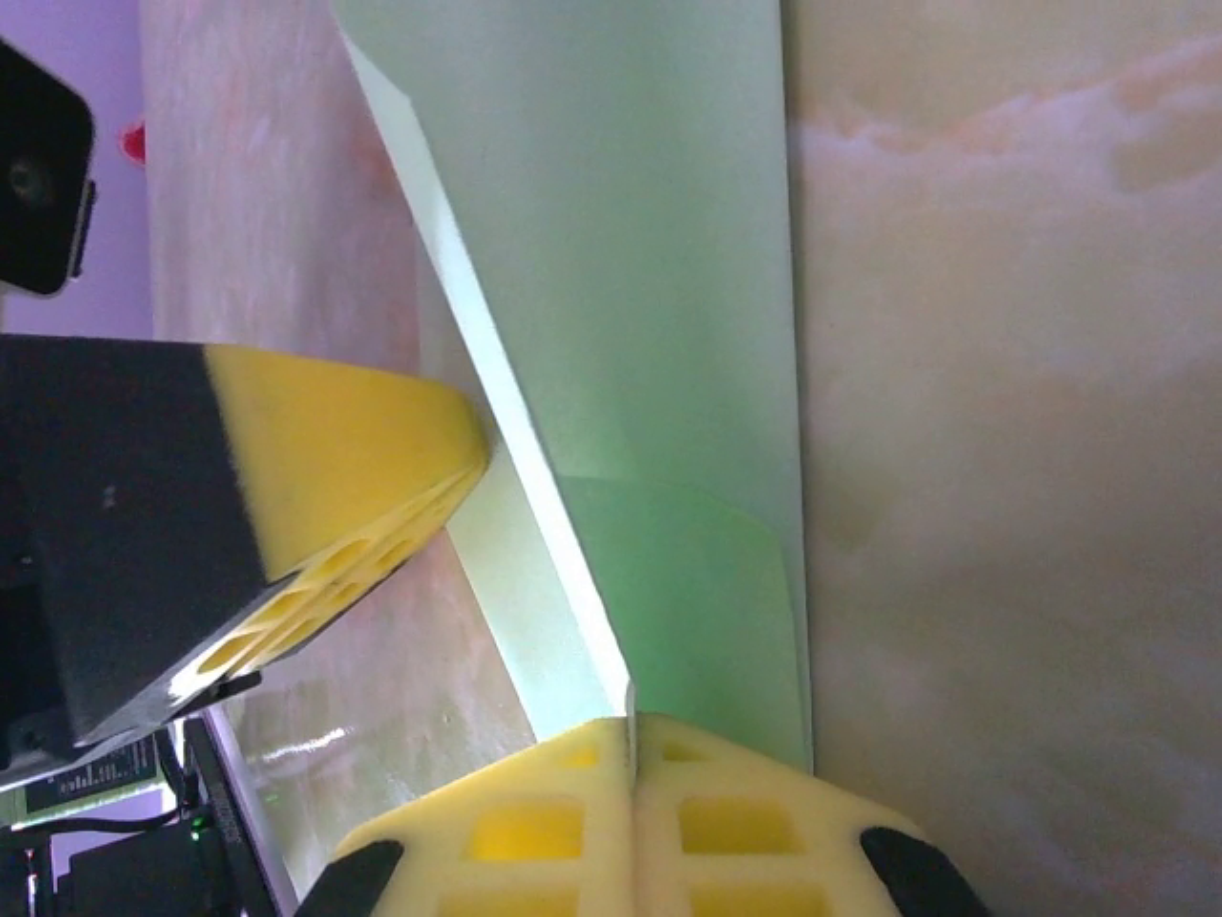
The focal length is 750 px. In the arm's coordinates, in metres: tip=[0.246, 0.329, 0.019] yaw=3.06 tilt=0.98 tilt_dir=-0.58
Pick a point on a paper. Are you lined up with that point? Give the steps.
Paper: pixel (652, 285)
Where the gripper would land if it went straight down: (681, 734)
Gap right in the picture ≈ 0.003 m
Gap up in the picture ≈ 0.057 m
Picture right, in the arm's axes = (cos(yaw), sin(yaw)) = (cos(3.06), sin(3.06)) = (-0.997, 0.082)
Picture up, in the arm's axes = (-sin(yaw), cos(yaw)) = (-0.082, -0.997)
Move = gap right · picture right + gap up · picture up = 0.003 · (-0.997, 0.082) + 0.057 · (-0.082, -0.997) = (-0.008, -0.057) m
Target = tip + move = (0.246, 0.329) + (-0.008, -0.057) = (0.238, 0.272) m
Distance to move = √((-0.008)² + (-0.057)²) = 0.058 m
Lined up (within 0.02 m)? 0.058 ≥ 0.02, so no
